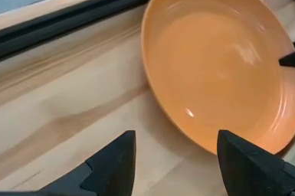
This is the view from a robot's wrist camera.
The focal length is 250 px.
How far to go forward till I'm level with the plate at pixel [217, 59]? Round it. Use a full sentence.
The approach depth from the fingertips to the plate at pixel [217, 59] is about 25cm.
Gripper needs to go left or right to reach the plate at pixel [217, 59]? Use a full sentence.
The side of the gripper that the plate at pixel [217, 59] is on is the right.
